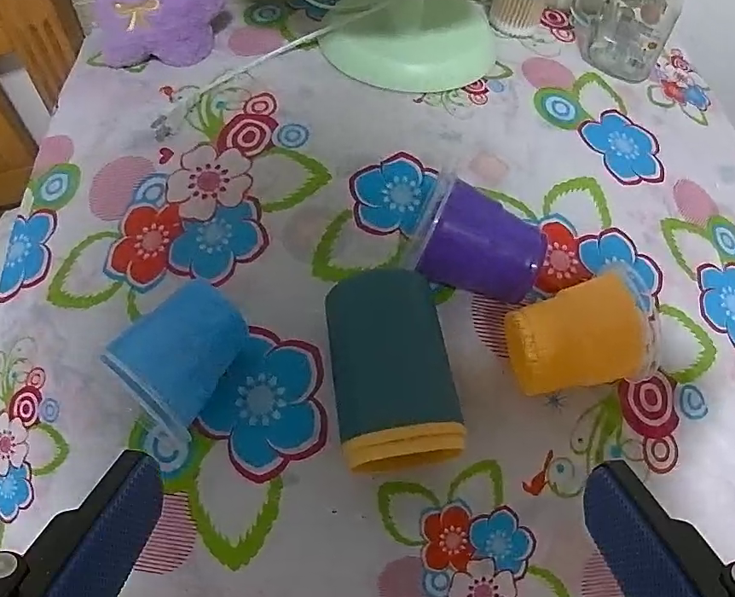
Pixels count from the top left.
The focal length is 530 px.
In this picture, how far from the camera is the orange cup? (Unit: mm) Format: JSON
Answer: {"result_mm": 280}
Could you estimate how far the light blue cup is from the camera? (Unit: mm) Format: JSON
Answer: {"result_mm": 268}
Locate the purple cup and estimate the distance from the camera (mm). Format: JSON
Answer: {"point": [481, 244], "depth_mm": 305}
